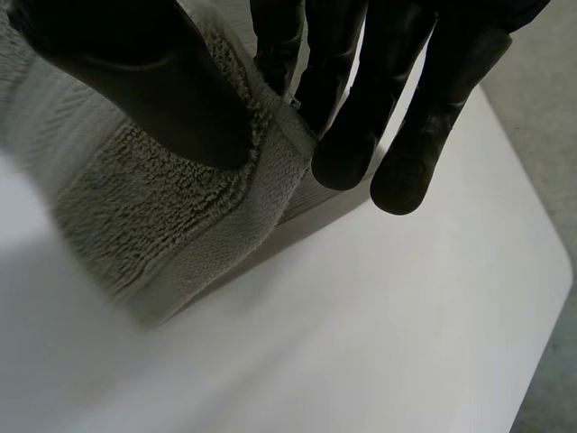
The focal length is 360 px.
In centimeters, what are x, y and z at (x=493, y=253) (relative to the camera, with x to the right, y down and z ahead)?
(25.0, 4.9, 42.4)

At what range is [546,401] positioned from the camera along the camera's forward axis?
0.691 meters

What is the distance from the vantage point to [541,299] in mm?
465

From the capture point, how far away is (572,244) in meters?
0.570

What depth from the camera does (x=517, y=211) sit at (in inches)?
20.08

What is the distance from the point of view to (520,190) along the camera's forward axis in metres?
0.540

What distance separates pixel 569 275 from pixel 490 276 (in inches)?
10.11

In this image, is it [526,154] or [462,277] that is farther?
[526,154]

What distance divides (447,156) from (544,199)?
26.7 cm

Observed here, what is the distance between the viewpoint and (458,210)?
40.6cm

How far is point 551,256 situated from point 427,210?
1.014 feet

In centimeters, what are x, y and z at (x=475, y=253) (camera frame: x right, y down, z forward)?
(21.5, 4.5, 40.0)

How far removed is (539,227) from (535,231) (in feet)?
0.075

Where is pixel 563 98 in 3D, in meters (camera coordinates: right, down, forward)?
(0.409, -0.169, 0.518)

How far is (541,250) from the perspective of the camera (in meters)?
0.517

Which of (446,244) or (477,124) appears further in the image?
(477,124)

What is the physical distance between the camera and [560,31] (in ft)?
1.628

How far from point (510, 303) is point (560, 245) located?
243 millimetres

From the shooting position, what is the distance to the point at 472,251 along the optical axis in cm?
39.7

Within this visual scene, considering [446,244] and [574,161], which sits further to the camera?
[574,161]

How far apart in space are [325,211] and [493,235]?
27.4 centimetres
